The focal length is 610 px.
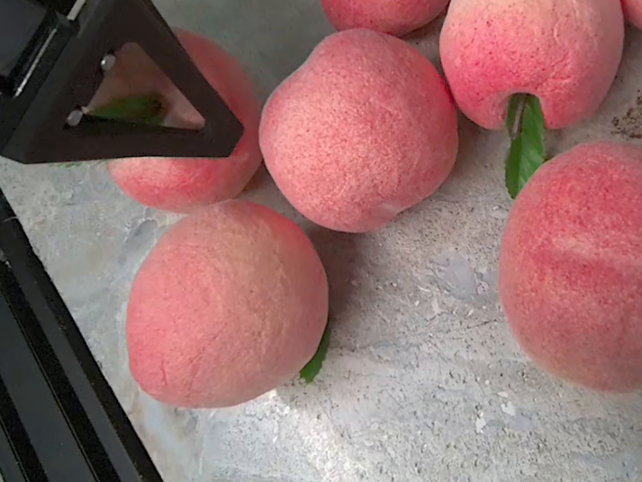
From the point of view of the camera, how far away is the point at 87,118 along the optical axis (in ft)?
0.793

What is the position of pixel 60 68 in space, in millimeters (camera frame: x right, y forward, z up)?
(-84, 220, 55)

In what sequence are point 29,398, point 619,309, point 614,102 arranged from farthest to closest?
point 29,398 → point 614,102 → point 619,309

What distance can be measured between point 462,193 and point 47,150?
16.1cm

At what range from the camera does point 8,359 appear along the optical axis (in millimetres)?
354

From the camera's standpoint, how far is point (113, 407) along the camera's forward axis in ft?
1.063

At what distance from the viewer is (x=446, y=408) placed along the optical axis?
9.79 inches

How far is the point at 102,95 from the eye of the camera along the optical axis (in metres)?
0.250

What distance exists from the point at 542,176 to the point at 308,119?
3.52 inches

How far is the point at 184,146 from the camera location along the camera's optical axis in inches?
10.09

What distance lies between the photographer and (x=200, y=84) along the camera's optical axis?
0.248 metres

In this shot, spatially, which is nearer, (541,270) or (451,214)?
(541,270)

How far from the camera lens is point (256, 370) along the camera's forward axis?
24.0 cm

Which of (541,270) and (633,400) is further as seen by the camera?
(633,400)

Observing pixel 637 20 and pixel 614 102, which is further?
pixel 614 102

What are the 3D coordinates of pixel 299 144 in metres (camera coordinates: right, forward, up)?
(-0.006, 0.233, 0.035)

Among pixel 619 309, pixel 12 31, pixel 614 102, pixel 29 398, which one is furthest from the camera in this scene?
pixel 29 398

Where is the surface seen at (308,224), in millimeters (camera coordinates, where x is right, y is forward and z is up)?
(-3, 295, 8)

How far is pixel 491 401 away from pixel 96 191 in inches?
9.48

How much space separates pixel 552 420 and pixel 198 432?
0.516 ft

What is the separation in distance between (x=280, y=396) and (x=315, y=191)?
0.094 m

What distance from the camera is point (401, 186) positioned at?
0.233 m

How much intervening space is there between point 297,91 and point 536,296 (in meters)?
0.115
